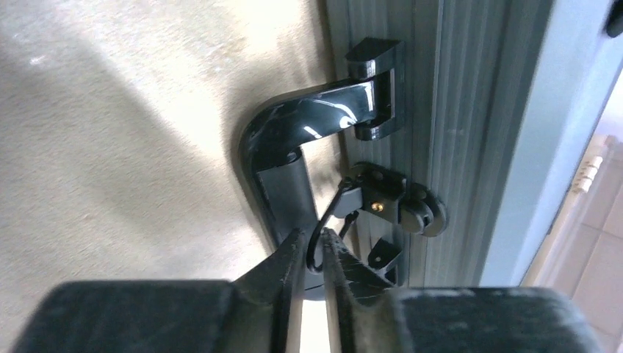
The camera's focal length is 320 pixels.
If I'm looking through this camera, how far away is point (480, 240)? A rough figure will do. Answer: 6 inches or so.
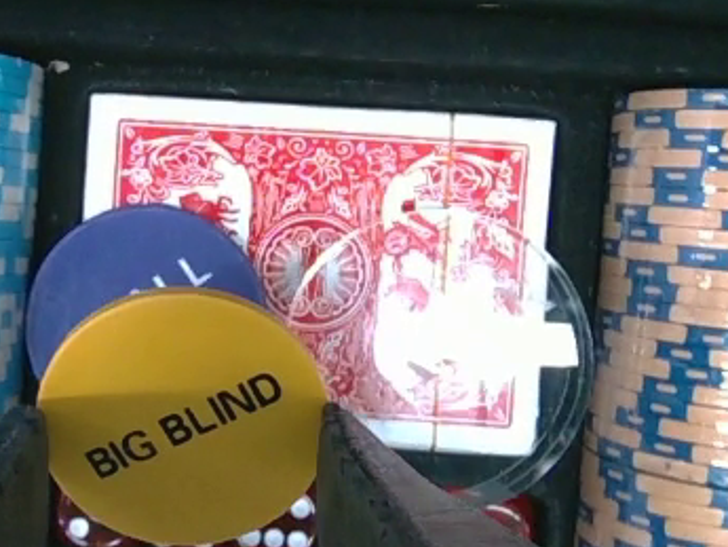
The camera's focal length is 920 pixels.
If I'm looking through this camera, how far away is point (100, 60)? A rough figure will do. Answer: 7 inches or so.
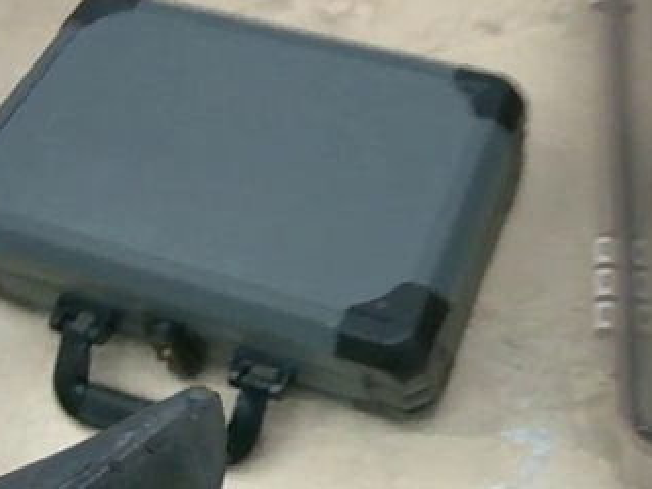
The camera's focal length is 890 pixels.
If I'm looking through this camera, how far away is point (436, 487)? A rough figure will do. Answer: 20 inches or so.
